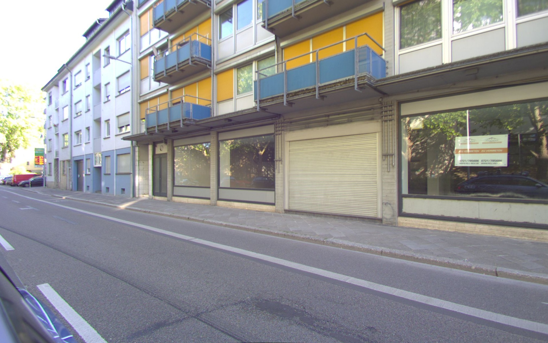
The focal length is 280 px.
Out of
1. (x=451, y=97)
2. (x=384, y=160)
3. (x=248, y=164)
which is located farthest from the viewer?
(x=248, y=164)

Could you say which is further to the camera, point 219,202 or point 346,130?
point 219,202

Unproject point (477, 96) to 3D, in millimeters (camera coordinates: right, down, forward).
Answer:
(4866, -1689, 6663)

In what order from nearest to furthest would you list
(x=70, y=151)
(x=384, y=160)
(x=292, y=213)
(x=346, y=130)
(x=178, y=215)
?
(x=384, y=160) → (x=346, y=130) → (x=292, y=213) → (x=178, y=215) → (x=70, y=151)

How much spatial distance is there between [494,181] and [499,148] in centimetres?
1392

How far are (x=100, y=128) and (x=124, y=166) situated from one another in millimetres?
7502

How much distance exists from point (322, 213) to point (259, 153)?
1226 centimetres

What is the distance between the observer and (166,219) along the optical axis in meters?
10.7

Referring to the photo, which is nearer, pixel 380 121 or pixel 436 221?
pixel 436 221

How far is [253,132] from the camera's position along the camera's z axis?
38.0 feet

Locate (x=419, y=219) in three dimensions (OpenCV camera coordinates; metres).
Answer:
(3.93, 1.24, 7.45)

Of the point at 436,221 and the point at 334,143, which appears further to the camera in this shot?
the point at 334,143

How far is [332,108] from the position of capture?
29.9 feet

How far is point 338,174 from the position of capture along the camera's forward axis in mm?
9047

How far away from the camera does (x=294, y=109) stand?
964 cm

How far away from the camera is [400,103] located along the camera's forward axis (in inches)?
307

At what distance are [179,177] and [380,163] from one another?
11483 millimetres

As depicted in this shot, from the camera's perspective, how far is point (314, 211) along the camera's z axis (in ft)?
31.7

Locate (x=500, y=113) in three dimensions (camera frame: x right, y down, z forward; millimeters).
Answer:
(5986, -1437, 7397)

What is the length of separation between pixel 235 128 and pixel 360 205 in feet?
20.6

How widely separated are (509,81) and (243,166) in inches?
605

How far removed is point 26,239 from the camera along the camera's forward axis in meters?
7.02

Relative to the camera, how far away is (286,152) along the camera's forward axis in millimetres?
10436
